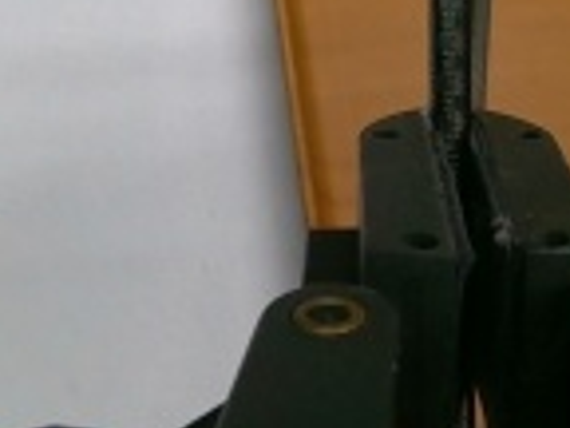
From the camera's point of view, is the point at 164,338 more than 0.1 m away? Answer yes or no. Yes.
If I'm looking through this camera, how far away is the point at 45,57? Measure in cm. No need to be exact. 21 cm.
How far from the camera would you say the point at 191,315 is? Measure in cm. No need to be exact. 20 cm.
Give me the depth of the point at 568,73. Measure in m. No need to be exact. 0.23 m.
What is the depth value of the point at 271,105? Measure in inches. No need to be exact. 9 in.
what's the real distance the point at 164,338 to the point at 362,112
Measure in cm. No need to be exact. 7 cm.
